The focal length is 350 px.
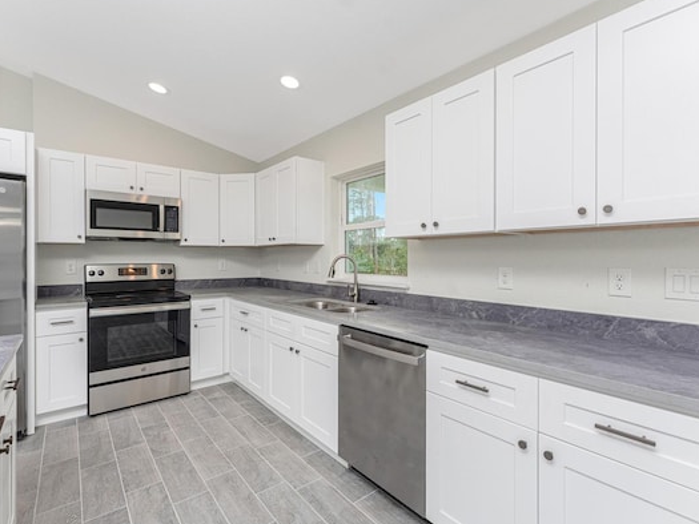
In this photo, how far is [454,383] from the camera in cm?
146

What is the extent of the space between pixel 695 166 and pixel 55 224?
3.84 metres

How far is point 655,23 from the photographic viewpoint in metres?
1.26

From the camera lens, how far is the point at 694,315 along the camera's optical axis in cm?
143

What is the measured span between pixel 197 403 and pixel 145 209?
1.79 meters

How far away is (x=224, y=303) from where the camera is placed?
10.9 feet

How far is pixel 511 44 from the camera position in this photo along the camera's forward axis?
6.51 ft

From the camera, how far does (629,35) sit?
4.31 ft

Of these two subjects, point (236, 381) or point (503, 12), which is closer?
point (503, 12)

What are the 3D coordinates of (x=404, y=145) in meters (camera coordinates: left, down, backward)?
(-0.32, -0.69, -2.11)

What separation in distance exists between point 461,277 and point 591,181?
0.95 metres

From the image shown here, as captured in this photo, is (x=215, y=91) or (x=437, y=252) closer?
(x=437, y=252)

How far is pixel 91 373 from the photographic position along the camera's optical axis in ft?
8.54

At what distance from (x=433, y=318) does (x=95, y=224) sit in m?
2.82

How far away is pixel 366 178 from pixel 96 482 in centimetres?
276

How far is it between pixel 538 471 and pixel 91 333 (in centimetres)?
296

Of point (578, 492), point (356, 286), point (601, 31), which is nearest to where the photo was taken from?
point (578, 492)

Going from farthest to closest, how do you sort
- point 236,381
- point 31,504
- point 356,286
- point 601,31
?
point 236,381, point 356,286, point 31,504, point 601,31

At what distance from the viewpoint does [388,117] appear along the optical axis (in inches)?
87.0

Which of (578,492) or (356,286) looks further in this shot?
(356,286)

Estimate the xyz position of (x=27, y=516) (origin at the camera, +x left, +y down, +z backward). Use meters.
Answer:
(1.53, 1.21, -1.59)

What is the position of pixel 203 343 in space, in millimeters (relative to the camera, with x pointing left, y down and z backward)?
(1362, 759, -3187)

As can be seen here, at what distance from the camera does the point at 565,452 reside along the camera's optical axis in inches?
45.9
